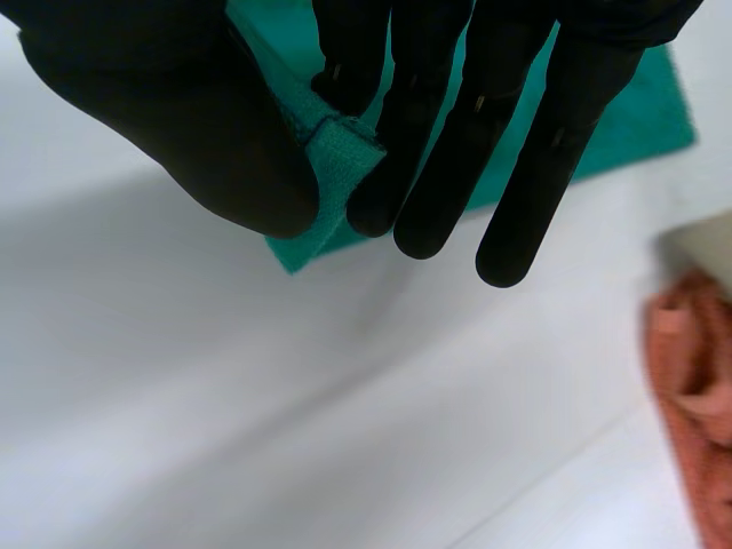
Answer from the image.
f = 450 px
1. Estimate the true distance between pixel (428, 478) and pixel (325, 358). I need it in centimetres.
11.0 cm
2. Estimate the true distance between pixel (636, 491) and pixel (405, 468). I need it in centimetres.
19.6 cm
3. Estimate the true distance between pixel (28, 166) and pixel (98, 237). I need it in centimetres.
5.0 cm
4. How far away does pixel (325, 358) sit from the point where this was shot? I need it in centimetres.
28.1 cm
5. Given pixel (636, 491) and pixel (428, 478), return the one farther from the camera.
pixel (636, 491)
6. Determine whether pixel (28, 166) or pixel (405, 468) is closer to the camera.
pixel (28, 166)
